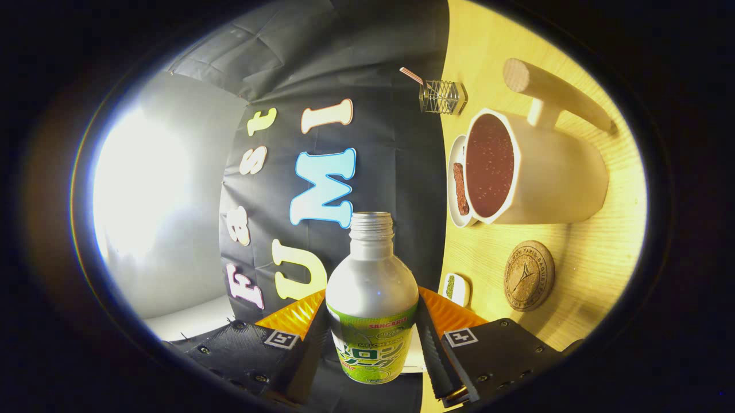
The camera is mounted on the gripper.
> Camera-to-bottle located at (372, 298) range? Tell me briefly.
9.6 centimetres from the camera.
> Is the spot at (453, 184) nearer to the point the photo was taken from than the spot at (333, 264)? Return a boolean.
true
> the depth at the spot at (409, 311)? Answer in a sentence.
I'd say 10.2 centimetres.
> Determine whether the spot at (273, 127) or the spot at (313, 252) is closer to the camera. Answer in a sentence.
It's the spot at (313, 252).
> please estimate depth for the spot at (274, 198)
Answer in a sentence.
That's 80.0 centimetres.
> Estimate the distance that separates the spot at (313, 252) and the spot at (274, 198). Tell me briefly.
Straight line: 35.4 centimetres.
